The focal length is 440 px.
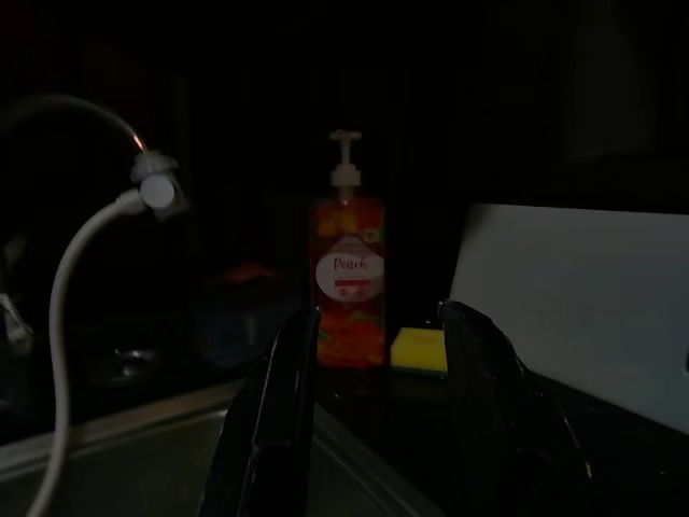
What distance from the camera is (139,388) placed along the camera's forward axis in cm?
46.0

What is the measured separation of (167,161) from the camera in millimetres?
393

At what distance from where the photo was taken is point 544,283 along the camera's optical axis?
0.48 meters

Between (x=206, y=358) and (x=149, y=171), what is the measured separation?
0.24 meters

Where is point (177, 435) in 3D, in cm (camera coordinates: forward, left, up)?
(44.6, 17.1, -19.8)

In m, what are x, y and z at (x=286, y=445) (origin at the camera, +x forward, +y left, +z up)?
(0.065, 0.009, -0.030)

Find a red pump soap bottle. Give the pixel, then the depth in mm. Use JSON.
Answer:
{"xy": [349, 283], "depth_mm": 468}

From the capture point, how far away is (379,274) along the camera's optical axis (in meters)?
0.47

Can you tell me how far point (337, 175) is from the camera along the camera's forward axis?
473 millimetres

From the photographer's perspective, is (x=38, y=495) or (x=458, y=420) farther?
(x=38, y=495)

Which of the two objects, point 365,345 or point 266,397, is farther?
point 365,345

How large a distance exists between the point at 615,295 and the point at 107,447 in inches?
20.36

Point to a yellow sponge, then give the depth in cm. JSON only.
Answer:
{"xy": [419, 351], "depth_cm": 47.6}

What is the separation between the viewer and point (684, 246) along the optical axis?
39.2 cm

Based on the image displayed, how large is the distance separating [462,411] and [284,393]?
0.125 ft

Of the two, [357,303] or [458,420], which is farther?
[357,303]

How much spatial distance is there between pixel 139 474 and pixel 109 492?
0.092 ft

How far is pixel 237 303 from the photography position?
1.665 ft

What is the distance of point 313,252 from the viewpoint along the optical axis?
473 mm
